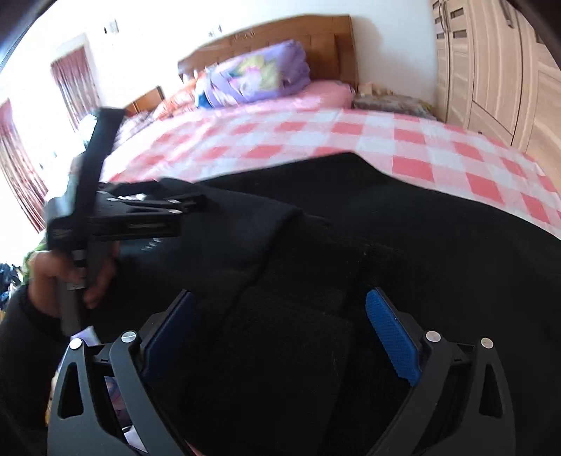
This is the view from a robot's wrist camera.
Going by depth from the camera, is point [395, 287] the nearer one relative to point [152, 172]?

Yes.

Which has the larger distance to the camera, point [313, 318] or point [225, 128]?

Point [225, 128].

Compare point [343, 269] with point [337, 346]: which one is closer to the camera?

Point [337, 346].

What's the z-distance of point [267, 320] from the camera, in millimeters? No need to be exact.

Around 111 millimetres.

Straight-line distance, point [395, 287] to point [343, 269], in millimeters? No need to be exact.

Around 39 millimetres.

